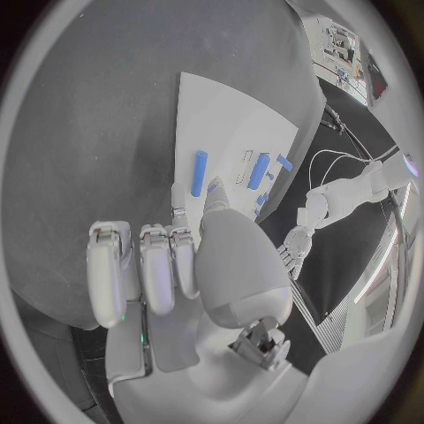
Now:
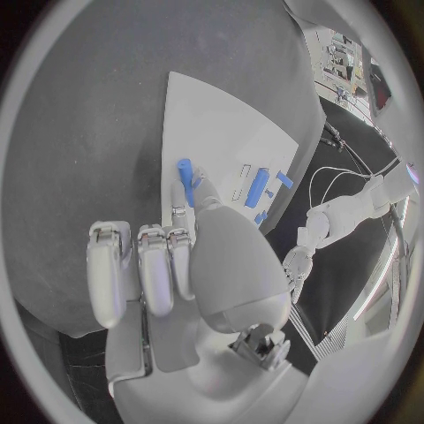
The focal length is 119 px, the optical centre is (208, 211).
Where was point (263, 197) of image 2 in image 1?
[265, 179]
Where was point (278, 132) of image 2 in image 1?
[278, 118]
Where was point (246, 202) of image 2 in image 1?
[249, 185]
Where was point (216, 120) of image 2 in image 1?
[222, 113]
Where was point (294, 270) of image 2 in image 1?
[294, 249]
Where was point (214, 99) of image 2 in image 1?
[219, 94]
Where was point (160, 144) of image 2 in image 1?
[172, 137]
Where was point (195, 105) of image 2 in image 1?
[203, 101]
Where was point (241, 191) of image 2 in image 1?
[244, 175]
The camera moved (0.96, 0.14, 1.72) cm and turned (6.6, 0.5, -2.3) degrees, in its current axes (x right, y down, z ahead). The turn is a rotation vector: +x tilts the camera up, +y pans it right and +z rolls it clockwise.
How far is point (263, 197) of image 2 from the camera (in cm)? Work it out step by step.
Same point in image 1: (265, 179)
Lens distortion: too large to triangulate
Depth by eye ≈ 29.4 cm
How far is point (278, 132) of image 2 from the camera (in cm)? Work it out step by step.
Same point in image 1: (278, 118)
Lens distortion: too large to triangulate
Depth by eye ≈ 19.0 cm
